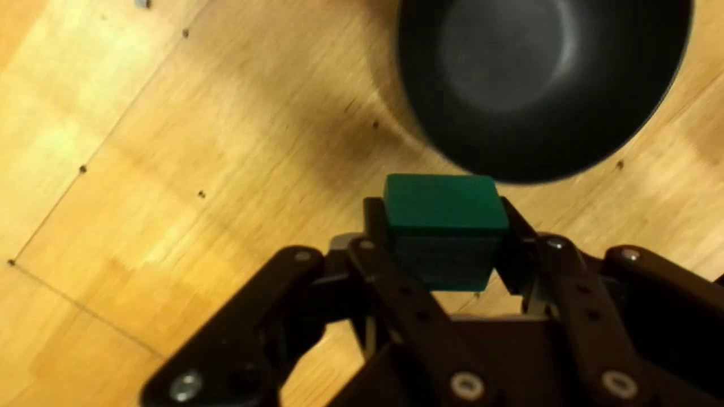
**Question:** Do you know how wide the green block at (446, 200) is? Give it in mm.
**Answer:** approximately 40 mm

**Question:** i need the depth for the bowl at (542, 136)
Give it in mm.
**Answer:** approximately 338 mm

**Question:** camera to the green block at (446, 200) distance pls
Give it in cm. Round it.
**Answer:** approximately 15 cm

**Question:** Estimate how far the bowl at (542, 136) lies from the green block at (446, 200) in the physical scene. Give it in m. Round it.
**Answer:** approximately 0.23 m

